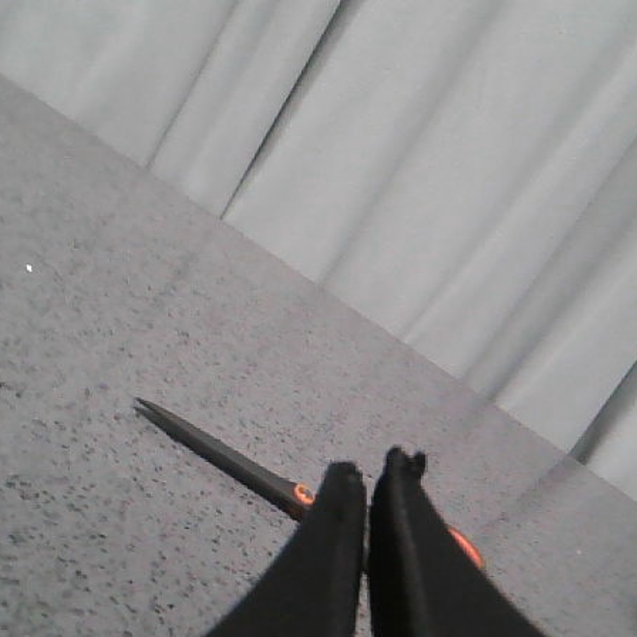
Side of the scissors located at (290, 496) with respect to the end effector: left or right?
left
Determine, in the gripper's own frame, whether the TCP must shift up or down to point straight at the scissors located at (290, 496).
down
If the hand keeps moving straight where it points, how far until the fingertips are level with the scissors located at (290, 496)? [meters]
0.156
